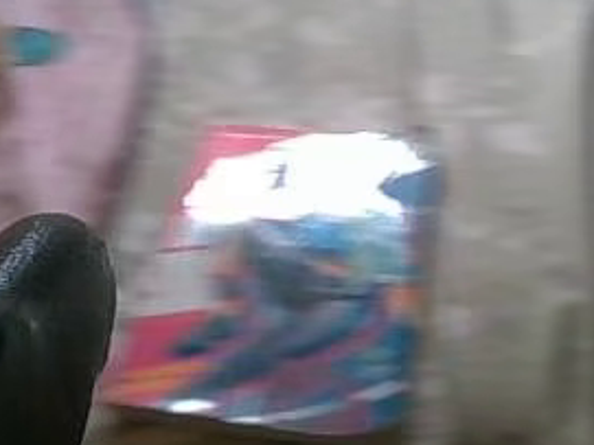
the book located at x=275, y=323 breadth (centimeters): 14.8
